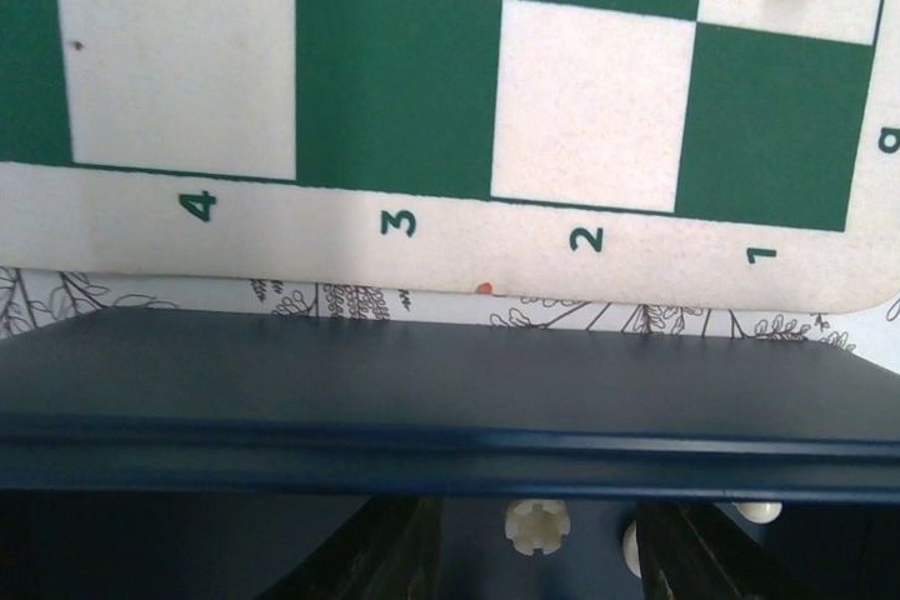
TCP to the white rook, side/vertical/depth components, in inches? Leave out the unit. Positive means right and up and forward.
=> [0.0, 0.0, -0.2]
